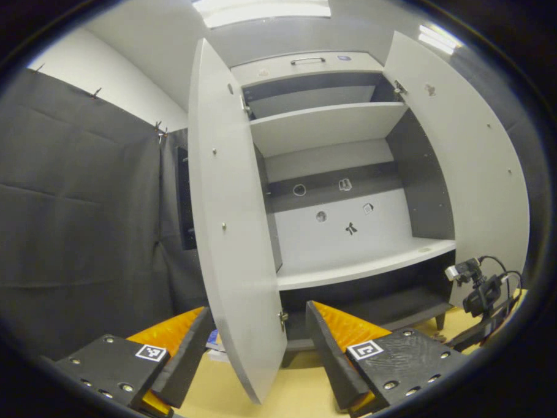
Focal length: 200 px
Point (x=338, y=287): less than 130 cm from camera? yes
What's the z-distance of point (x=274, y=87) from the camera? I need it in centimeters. roughly 57.7 cm
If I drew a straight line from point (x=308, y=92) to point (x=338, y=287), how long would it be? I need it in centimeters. roughly 80.0 cm
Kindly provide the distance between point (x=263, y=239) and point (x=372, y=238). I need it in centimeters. roughly 44.0 cm
